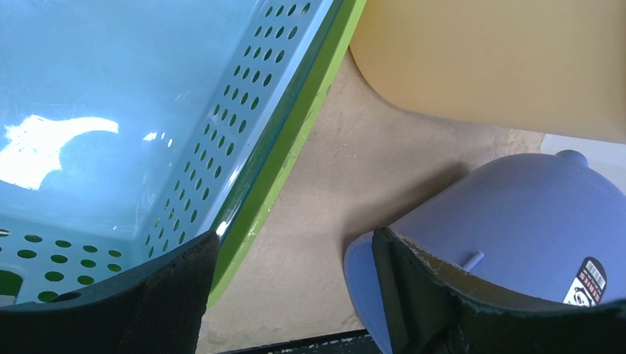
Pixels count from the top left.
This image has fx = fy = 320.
I need to know which of point (215, 258) and point (596, 110) is farther from the camera.
Answer: point (596, 110)
Judging from the image, how far is point (239, 155) from point (189, 198) in inches? No need to be exact.
Answer: 2
Would you say point (332, 130) lies more than 30 in from where the camera is? (Y/N)
Answer: N
Compare point (239, 155) with point (162, 220): which one is closer to the camera?
Answer: point (239, 155)
